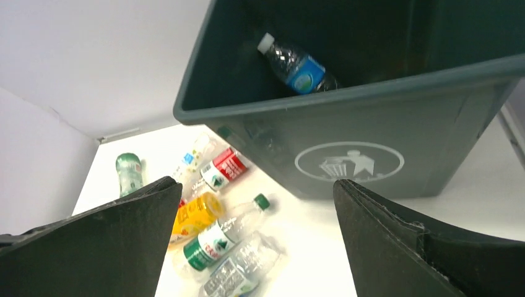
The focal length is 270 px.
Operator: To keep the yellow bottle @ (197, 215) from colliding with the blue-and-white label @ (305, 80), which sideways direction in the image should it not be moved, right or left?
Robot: right
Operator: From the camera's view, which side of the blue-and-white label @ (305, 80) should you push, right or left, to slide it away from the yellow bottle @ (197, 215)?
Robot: left
